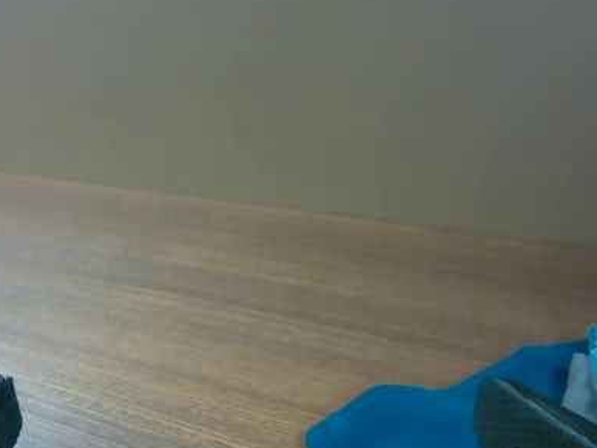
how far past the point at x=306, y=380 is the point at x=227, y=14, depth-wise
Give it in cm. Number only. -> 19.1
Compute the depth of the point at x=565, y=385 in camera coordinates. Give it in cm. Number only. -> 36.2
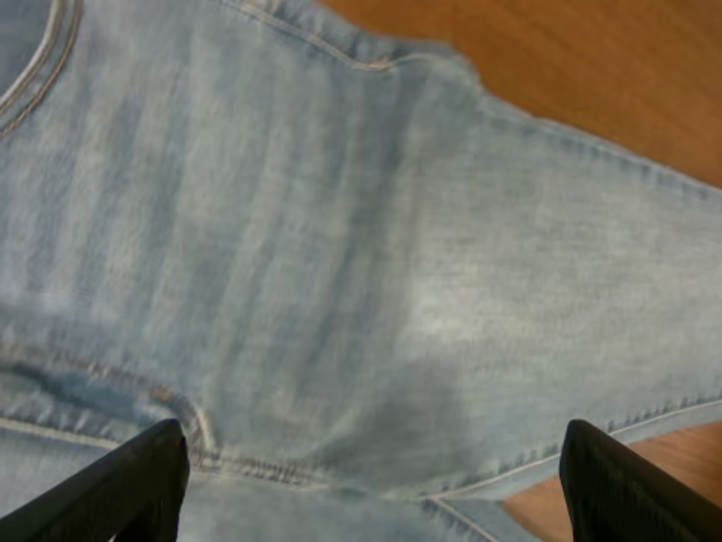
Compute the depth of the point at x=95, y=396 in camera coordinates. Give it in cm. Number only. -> 21.4
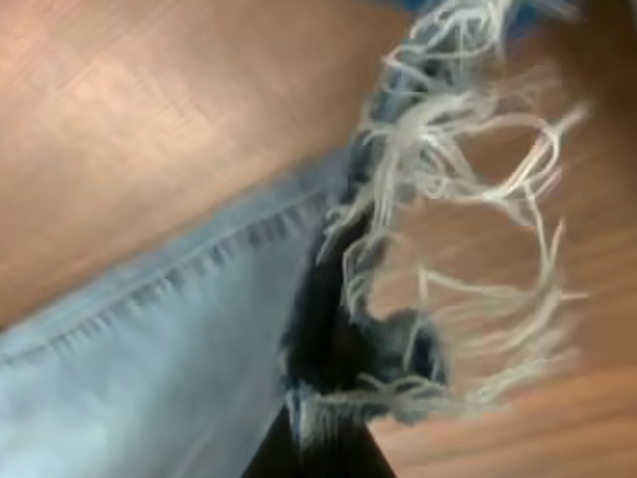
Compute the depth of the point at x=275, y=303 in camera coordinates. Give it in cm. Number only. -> 23.3
